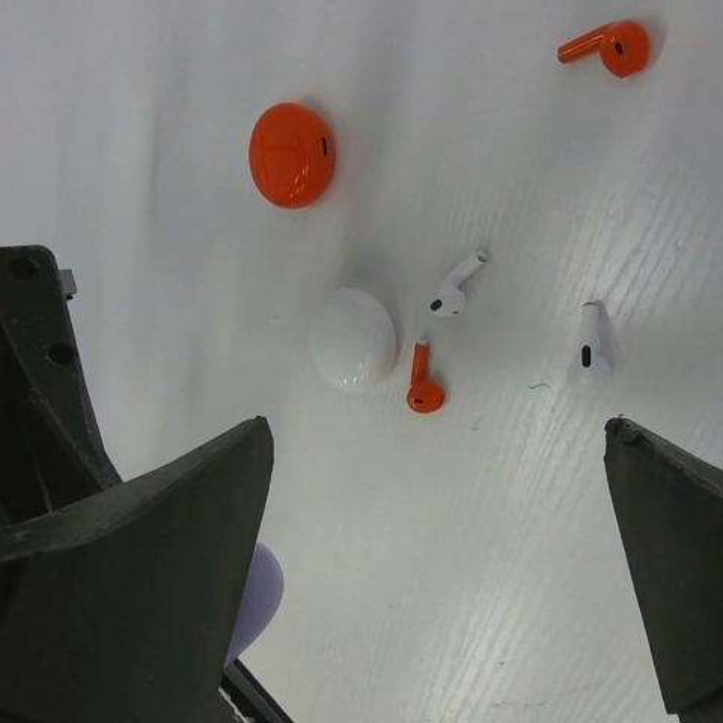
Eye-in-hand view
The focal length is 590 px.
Which direction, right or left from the camera's perspective, does the orange earbud located at (x=622, y=44) travel if someone pushes it directly away from the orange disc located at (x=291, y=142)?
Answer:
Right.
Which should a helper touch first if told to work through the objects from right to left in this photo, the orange earbud located at (x=622, y=44) or the orange disc?
Answer:
The orange earbud.
Adding atmospheric haze in post, where far objects fade toward gray, which of the orange disc or the orange earbud located at (x=622, y=44) would fade more toward gray?
Answer:
The orange disc.
